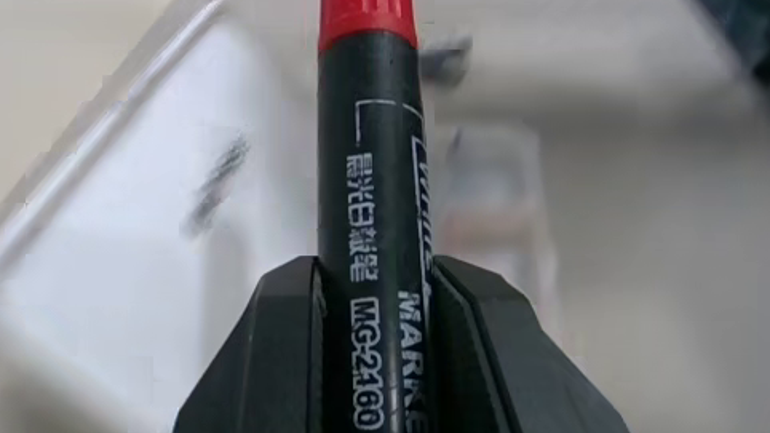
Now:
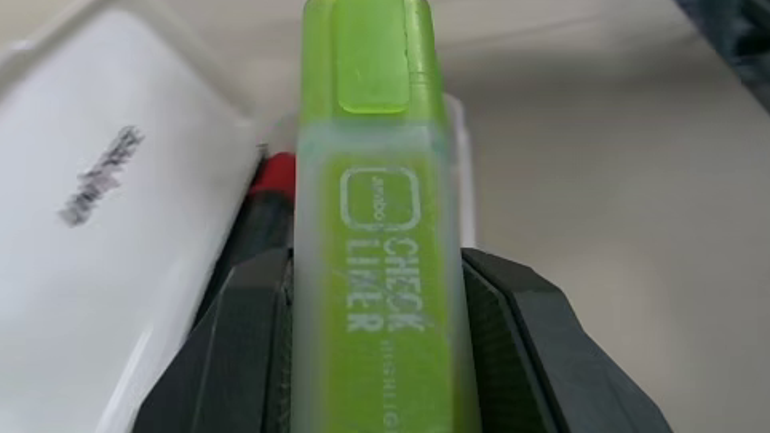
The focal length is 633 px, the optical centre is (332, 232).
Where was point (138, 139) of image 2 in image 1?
[243, 152]
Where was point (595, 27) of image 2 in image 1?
[651, 70]
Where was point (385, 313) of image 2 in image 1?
moved
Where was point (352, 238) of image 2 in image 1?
moved
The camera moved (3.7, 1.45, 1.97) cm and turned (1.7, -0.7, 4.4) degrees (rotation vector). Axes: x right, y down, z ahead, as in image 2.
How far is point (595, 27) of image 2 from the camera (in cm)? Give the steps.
Same point in image 1: (651, 70)
Lens distortion: small
Without the rotation = (651, 70) rotated by (-1.7, 0.7, -4.4) degrees = (646, 65)
Disparity in x = 646 - 595 = 51 px
Pixels from centre = 646 - 332 = 314 px
Depth = (focal length * move right - pixels from centre * move ahead) / disparity = (633 * 3.7 - 314 * 1.97) / 51 = (2342.1 - 618.58) / 51 = 1723.52 / 51 = 33.8 cm
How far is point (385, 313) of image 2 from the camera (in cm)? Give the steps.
Same point in image 1: it moved, so can't triangulate
Depth: about 7.9 cm
